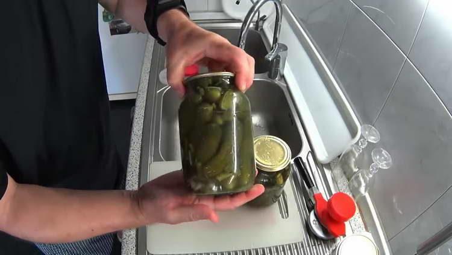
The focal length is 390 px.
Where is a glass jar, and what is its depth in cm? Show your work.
Location: (216, 136)
Edges: (210, 73), (222, 193)
Size in pixels = sqrt((222 - 210)^2 + (193 - 73)^2) = 121 px
True size ≈ 17.2 cm
Depth = focal length * true size / size in pixels = 390 * 17.2 / 121 = 55.4 cm
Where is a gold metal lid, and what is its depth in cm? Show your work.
Location: (208, 75)
Edges: (184, 80), (233, 74)
Size in pixels = sqrt((233 - 184)^2 + (80 - 74)^2) = 49 px
True size ≈ 7.4 cm
Depth = focal length * true size / size in pixels = 390 * 7.4 / 49 = 58.9 cm
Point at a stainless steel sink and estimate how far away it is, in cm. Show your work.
Location: (262, 117)
Edges: (160, 125), (292, 112)
Size in pixels = sqrt((292 - 160)^2 + (125 - 112)^2) = 133 px
True size ≈ 37.7 cm
Depth = focal length * true size / size in pixels = 390 * 37.7 / 133 = 110.5 cm
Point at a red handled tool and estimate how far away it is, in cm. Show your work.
Location: (326, 208)
Edges: (295, 158), (343, 235)
Size in pixels = sqrt((343 - 295)^2 + (235 - 158)^2) = 91 px
True size ≈ 16.8 cm
Depth = focal length * true size / size in pixels = 390 * 16.8 / 91 = 72.0 cm
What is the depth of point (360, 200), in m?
0.797
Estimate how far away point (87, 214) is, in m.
0.627
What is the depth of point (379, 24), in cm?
80.3
